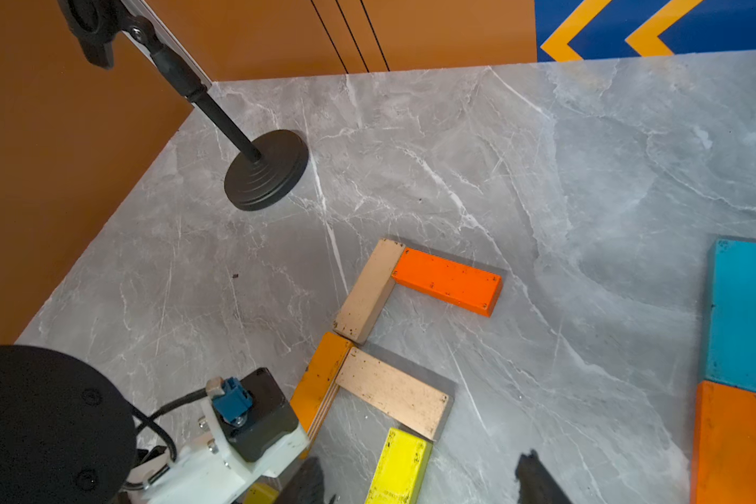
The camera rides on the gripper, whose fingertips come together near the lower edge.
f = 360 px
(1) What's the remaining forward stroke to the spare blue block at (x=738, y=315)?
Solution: approximately 0.119 meters
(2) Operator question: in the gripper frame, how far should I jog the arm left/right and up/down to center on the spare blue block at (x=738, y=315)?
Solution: right: 0.186 meters, down: 0.029 meters
